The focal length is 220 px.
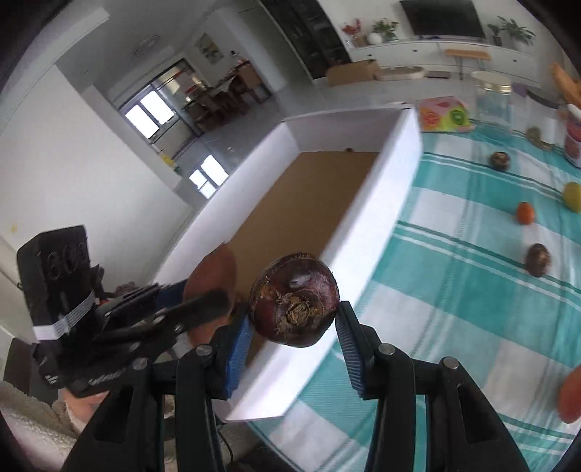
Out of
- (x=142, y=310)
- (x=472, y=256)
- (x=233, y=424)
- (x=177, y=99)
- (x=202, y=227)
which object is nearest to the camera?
(x=142, y=310)

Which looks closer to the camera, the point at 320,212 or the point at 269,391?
the point at 269,391

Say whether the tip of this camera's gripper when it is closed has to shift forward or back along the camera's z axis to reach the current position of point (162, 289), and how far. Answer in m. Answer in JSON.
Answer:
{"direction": "forward", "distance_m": 0.028}

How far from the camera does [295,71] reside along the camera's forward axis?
330.5cm

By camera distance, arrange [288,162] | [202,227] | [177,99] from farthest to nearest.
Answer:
[177,99] → [288,162] → [202,227]

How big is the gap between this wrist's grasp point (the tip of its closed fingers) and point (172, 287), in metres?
0.10

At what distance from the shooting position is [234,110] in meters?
3.56

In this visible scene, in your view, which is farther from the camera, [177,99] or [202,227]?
[177,99]

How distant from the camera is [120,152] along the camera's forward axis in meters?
1.29

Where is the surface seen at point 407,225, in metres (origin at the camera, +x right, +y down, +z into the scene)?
(0.160, -0.035, 0.285)

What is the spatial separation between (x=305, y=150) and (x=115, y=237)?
188.0cm

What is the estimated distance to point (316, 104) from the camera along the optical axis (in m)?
2.15

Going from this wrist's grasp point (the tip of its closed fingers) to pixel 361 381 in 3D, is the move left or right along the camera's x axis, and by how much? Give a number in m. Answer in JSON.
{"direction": "right", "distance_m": 0.022}

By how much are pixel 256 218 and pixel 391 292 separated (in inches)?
11.96

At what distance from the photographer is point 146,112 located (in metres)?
3.38

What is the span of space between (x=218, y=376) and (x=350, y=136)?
17.60 inches

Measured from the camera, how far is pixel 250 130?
272.6 centimetres

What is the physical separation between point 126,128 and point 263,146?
8.933ft

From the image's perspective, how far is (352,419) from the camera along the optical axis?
0.19 m

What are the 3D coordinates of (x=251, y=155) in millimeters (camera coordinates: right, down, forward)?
(-89, -198, 435)

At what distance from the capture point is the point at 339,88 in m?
2.19

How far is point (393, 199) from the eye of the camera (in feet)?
0.88

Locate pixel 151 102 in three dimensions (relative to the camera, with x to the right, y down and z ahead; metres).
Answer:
(-3.109, -3.219, 3.354)

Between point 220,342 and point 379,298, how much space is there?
0.718 ft

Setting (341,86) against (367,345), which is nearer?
(367,345)

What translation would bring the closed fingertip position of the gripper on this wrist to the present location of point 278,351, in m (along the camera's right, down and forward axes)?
(-0.015, 0.050, 0.048)

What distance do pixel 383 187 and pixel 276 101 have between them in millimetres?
3679
